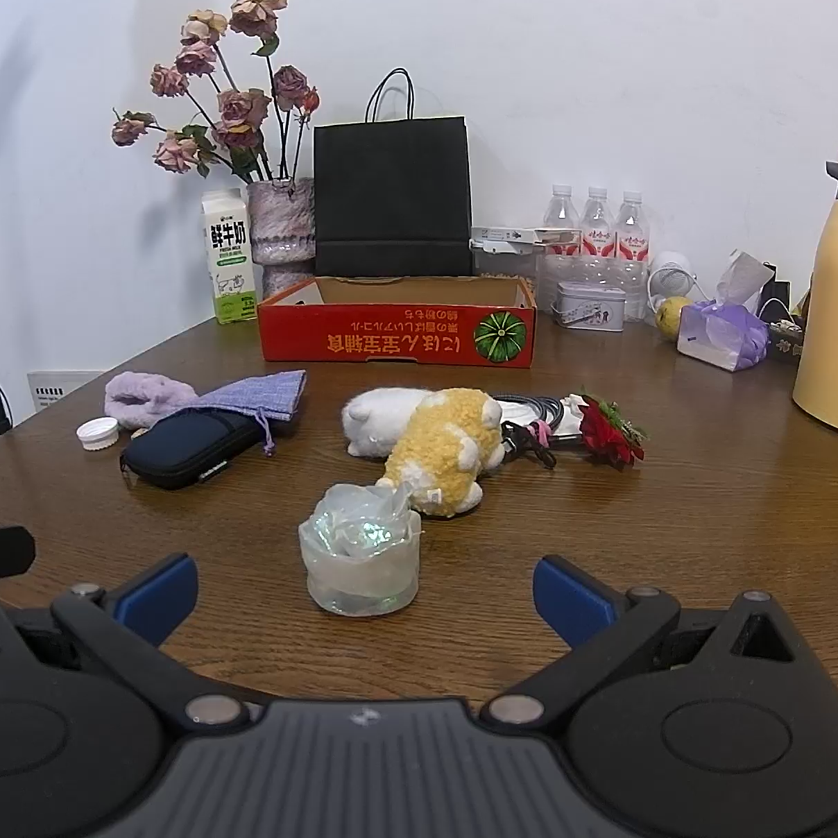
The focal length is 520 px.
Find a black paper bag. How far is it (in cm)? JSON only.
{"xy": [390, 182], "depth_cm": 73.6}
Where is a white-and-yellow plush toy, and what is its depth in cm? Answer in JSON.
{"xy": [448, 441], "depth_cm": 30.0}
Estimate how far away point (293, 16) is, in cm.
72.2
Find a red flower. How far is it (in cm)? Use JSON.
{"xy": [602, 435], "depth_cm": 34.4}
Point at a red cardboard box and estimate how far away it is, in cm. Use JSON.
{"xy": [325, 319], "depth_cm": 58.5}
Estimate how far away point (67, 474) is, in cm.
38.9
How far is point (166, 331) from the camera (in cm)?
108.5
